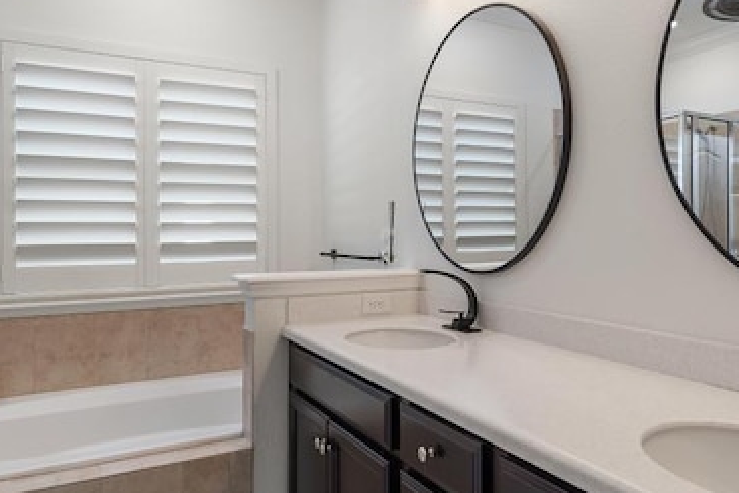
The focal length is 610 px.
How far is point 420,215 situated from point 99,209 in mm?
1577

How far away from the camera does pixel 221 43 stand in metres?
3.37

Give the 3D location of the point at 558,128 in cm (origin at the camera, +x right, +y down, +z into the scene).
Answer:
(56, -35, 172)

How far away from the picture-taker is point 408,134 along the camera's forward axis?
8.55 feet

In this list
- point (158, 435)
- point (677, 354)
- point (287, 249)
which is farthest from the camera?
point (287, 249)

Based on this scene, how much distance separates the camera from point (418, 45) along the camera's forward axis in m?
2.53

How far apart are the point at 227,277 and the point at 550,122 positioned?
211 centimetres

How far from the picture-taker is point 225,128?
3.36 m

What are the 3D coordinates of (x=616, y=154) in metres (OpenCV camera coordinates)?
(0.66, -0.24, 1.53)

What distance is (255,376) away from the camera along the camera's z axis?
7.40ft

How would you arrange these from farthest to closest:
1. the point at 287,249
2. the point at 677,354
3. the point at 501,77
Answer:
the point at 287,249 > the point at 501,77 > the point at 677,354

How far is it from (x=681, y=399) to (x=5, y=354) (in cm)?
290

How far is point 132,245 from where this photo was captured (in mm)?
3167

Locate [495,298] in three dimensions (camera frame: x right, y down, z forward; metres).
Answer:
(0.44, 0.18, 2.03)

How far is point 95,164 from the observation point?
309 centimetres

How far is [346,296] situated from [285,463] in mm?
650

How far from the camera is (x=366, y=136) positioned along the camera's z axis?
9.91 ft

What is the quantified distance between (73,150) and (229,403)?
1.40m

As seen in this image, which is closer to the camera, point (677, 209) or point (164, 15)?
point (677, 209)

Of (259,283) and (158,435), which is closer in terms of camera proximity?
(259,283)

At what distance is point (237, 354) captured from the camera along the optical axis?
11.1 feet

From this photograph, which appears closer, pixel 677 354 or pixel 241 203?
pixel 677 354

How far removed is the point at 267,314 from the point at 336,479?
2.21 ft
